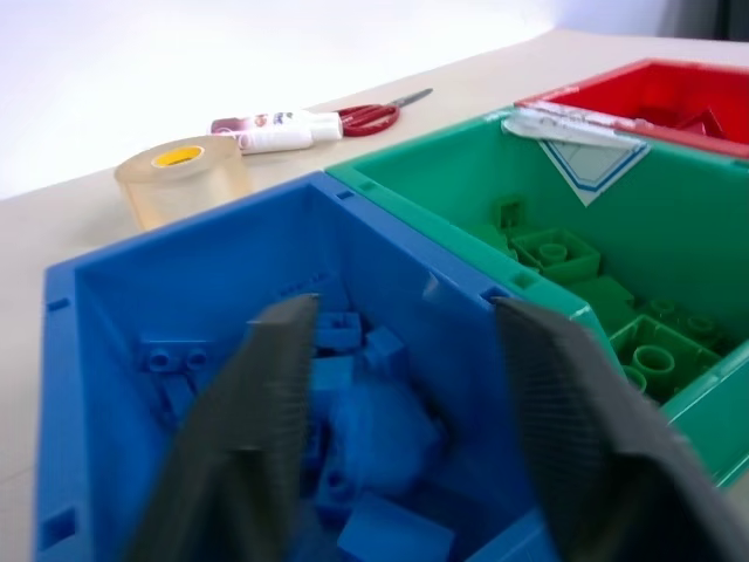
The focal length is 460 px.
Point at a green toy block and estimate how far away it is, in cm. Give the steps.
Position in the image: (565, 260)
Edges: (525, 235), (594, 276)
Span in the image = sqrt((594 - 525)**2 + (276 - 235)**2) = 80 px
Real span ~ 4.6 cm
Distance from the camera = focal length * real span / span in the image = 460 * 4.6 / 80 = 26.4 cm
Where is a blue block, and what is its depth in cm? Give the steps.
Position in the image: (386, 354)
Edges: (386, 328), (386, 376)
Span in the image = 376 - 328 = 48 px
Real span ~ 2.2 cm
Distance from the camera = focal length * real span / span in the image = 460 * 2.2 / 48 = 21.1 cm
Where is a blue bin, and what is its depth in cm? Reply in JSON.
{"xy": [97, 474], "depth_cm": 11.0}
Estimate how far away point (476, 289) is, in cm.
13.8
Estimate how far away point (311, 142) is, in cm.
51.6
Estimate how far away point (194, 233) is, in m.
0.20
